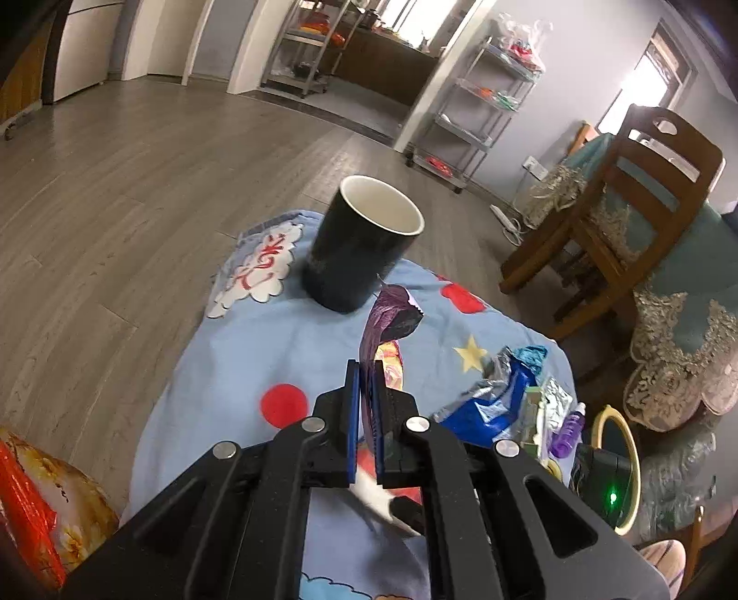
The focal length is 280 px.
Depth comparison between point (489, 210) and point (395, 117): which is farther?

point (395, 117)

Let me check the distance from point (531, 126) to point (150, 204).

182 centimeters

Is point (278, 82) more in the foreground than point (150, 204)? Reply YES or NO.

NO

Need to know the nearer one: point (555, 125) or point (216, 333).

point (216, 333)

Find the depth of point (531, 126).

120 centimeters

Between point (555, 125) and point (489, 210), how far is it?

73 centimeters

